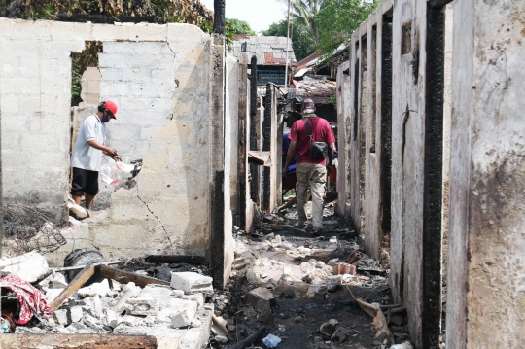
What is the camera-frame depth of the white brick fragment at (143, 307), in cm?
535.2
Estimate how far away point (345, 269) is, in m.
7.46
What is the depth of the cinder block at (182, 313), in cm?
517.2
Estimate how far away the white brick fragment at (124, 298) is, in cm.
564.1
